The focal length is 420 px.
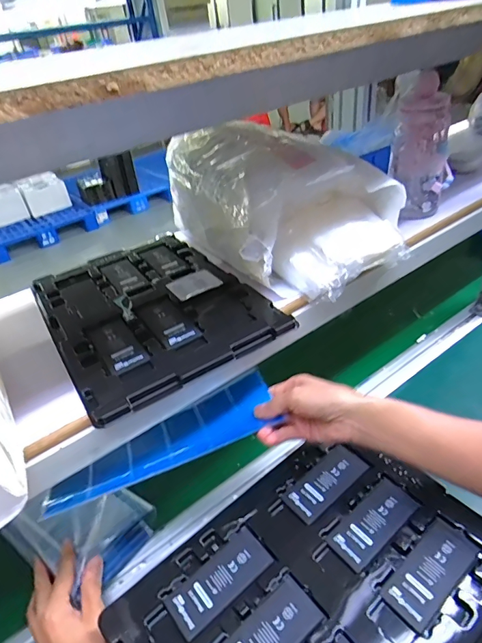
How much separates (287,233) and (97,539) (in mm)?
420

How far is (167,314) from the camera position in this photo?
1.642 feet

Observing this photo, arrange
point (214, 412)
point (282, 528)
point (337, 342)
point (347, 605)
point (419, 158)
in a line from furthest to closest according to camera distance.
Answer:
point (337, 342) → point (419, 158) → point (214, 412) → point (282, 528) → point (347, 605)

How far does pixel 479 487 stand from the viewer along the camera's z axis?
39.4 cm

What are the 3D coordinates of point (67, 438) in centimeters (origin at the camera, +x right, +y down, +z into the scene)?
(-16.0, 10.8, 38.7)

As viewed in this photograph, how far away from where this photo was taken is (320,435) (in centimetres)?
44.1

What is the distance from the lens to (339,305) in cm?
63.2

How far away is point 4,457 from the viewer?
1.014 ft

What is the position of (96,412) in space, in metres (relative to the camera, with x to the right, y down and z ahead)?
(-0.131, 0.082, 0.379)

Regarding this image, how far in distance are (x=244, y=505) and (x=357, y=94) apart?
0.767m

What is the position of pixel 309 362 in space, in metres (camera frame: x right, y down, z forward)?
(0.171, 0.101, 1.047)

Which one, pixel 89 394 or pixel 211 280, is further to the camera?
pixel 211 280

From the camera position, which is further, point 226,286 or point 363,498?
point 226,286

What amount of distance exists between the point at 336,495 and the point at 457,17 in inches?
18.85

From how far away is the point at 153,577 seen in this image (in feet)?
1.314

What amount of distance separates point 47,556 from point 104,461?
0.140m

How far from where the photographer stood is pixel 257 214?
1.464 feet

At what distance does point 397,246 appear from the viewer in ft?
1.741

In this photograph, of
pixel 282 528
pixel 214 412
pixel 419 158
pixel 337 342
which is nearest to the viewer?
pixel 282 528

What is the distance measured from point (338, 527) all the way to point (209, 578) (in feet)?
0.444

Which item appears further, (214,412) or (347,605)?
(214,412)

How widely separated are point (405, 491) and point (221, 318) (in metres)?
0.270

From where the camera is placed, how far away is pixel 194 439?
1.534 ft
